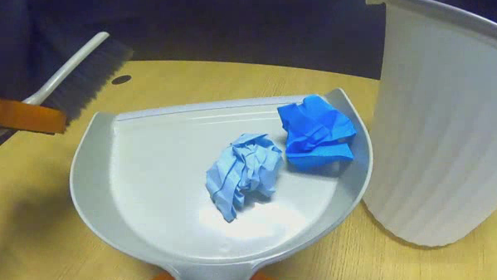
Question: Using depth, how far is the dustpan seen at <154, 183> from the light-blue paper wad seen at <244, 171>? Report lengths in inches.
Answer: roughly 2.6 in

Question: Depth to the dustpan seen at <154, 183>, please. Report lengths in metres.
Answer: roughly 0.175 m

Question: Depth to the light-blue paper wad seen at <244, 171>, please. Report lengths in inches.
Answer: roughly 6.4 in

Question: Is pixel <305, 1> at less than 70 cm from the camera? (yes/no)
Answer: yes

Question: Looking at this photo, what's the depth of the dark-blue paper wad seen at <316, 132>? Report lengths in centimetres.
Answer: roughly 16.2 cm

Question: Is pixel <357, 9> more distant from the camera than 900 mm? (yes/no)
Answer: no

